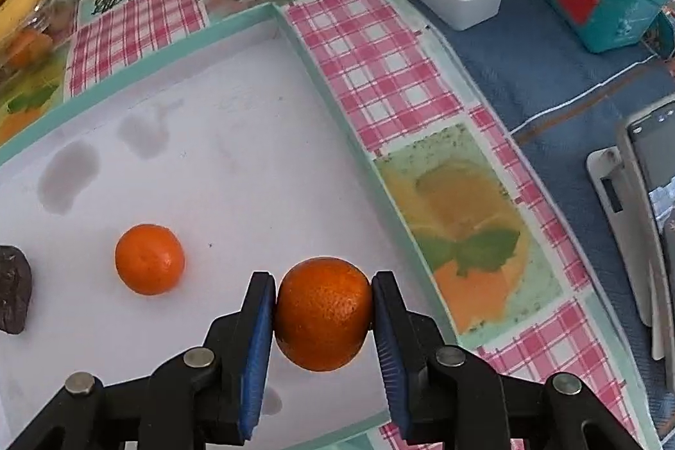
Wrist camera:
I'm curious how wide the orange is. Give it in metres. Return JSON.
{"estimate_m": 0.026}
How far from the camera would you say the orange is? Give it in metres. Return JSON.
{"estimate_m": 0.098}
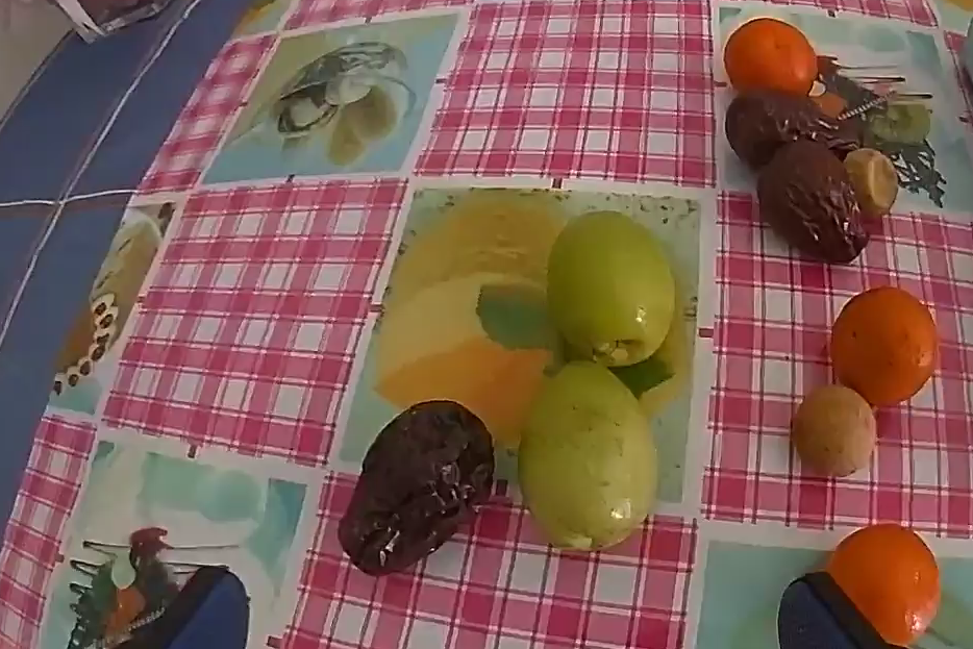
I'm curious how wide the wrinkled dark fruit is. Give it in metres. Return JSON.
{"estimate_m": 0.036}
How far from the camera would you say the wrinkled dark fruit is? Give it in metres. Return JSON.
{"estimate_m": 0.177}
